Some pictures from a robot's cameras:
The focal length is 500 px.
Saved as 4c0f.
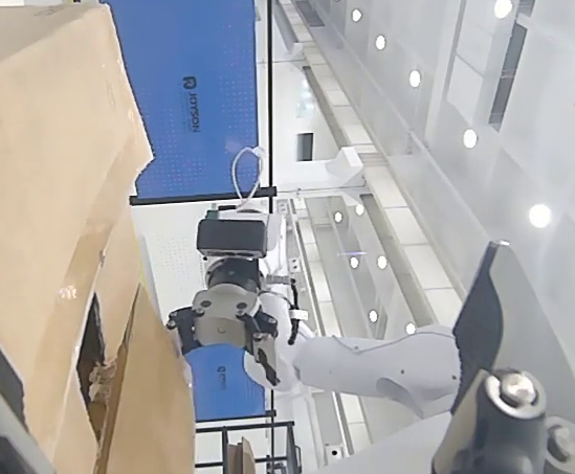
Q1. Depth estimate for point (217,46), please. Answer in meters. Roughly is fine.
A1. ~3.0 m

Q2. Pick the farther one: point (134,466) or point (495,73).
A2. point (495,73)

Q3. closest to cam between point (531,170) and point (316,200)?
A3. point (531,170)

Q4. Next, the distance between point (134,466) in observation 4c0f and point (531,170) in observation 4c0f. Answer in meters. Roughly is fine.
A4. ~5.7 m

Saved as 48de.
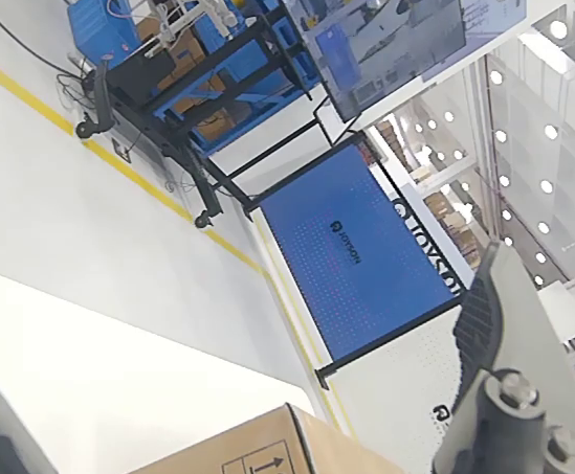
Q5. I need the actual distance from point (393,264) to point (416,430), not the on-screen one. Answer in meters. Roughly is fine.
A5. ~1.1 m

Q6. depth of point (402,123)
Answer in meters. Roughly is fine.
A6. ~6.0 m

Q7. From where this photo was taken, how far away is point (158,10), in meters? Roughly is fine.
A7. ~2.6 m

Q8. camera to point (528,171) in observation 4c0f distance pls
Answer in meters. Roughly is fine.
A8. ~5.4 m

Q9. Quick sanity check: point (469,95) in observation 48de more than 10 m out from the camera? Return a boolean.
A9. false

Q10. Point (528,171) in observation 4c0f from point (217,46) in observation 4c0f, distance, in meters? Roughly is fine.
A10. ~3.8 m

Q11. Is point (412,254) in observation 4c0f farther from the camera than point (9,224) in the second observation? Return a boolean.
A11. true

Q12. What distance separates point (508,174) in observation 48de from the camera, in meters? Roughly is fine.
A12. ~6.4 m

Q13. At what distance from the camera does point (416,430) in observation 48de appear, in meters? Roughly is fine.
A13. ~3.1 m

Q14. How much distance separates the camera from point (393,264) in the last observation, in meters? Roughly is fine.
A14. ~3.5 m

